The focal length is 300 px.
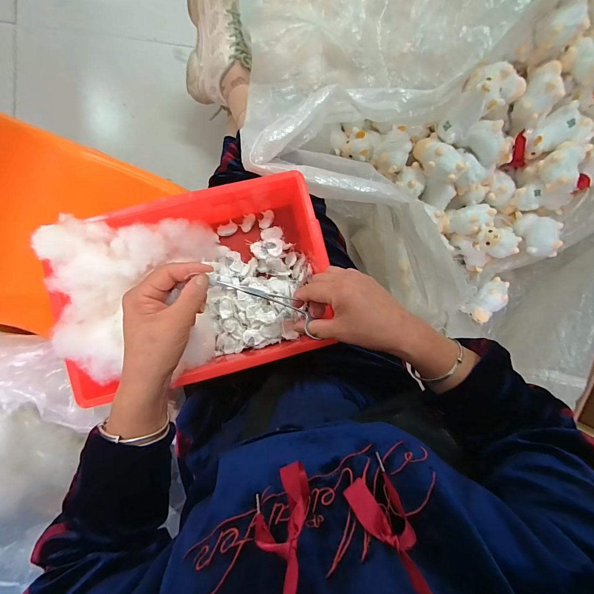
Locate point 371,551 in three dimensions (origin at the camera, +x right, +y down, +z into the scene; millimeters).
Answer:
(54, 185, 220)

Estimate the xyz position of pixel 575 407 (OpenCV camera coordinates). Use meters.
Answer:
(0.527, 0.210, 0.575)

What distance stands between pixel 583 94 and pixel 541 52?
0.13 meters

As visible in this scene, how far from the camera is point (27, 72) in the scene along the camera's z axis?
77.3 centimetres

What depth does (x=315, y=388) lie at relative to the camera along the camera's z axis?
0.43 metres

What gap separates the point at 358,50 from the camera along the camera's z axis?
21.58 inches

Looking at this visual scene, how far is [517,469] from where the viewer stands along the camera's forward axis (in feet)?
0.98

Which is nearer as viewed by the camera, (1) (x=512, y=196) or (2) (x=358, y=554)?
(2) (x=358, y=554)

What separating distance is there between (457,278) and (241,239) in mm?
432

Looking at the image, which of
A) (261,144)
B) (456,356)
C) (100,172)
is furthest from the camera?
(100,172)

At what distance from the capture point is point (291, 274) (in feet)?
1.58

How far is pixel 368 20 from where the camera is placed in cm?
57.6

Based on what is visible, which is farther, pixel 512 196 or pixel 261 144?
pixel 512 196

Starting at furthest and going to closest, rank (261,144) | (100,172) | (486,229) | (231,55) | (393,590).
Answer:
(486,229), (231,55), (100,172), (261,144), (393,590)

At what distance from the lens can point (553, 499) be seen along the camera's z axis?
0.25 meters

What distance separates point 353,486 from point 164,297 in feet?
0.81

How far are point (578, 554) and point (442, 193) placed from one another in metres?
0.68

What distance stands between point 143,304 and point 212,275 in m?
0.07

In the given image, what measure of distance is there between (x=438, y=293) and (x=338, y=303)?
1.412 feet

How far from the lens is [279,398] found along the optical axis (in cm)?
41.8

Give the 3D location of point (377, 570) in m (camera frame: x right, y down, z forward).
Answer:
(0.055, 0.187, 0.207)

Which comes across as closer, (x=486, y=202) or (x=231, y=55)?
(x=231, y=55)

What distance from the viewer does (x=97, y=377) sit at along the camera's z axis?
382 millimetres
